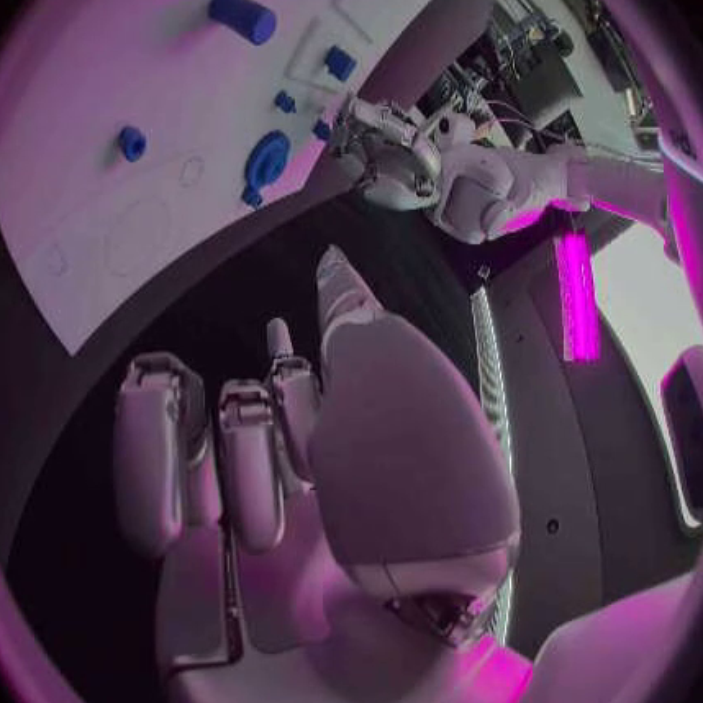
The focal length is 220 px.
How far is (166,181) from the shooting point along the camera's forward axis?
0.112m

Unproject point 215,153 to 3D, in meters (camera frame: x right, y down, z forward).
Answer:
(-0.116, -0.139, 0.140)

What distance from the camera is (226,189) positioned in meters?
0.191

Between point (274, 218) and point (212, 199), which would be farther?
point (274, 218)

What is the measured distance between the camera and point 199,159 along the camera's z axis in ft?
0.422

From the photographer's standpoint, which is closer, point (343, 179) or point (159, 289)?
point (159, 289)

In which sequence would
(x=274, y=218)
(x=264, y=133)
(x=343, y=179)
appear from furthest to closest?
(x=343, y=179) → (x=274, y=218) → (x=264, y=133)

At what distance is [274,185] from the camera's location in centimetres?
27.5

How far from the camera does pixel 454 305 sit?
196.0 cm

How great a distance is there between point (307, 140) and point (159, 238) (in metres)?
0.218

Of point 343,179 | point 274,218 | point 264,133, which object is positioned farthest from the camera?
point 343,179

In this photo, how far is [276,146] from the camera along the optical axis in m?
0.190

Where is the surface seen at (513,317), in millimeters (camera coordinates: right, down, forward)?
(1592, -279, 1828)

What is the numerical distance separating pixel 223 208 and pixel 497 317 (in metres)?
2.454

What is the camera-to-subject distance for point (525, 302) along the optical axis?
5.887 ft

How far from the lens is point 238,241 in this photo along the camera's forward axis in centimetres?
31.6

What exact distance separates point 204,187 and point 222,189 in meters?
0.029

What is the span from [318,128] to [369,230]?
4.118ft

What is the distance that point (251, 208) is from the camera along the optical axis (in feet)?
0.867

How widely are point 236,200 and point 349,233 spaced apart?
1124 millimetres

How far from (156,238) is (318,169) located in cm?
33.5

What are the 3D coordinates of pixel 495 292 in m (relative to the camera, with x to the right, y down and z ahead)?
(1.655, -0.549, 2.201)
